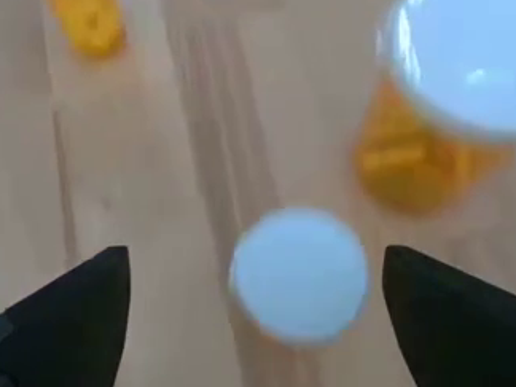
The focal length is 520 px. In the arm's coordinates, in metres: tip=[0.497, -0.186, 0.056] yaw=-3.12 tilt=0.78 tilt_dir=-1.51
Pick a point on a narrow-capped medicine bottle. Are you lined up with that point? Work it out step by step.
Narrow-capped medicine bottle: at (300, 273)
Going straight down, the gripper lands at: (260, 271)
Error right in the picture ~ 0.007 m
Error up in the picture ~ -0.003 m
Picture right, in the arm's axes = (cos(yaw), sin(yaw)) = (cos(-3.12), sin(-3.12)) = (-1.000, -0.022)
Picture up, in the arm's axes = (-sin(yaw), cos(yaw)) = (0.022, -1.000)
Move = error right * picture right + error up * picture up = 0.007 * (-1.000, -0.022) + (-0.003) * (0.022, -1.000) = (-0.007, 0.003) m
Goal = tip + move = (0.497, -0.186) + (-0.007, 0.003) = (0.490, -0.183) m
Length of the move = sqrt((-0.007)**2 + 0.003**2) = 0.008 m
Lined up (within 0.02 m)? 0.008 < 0.02, so yes
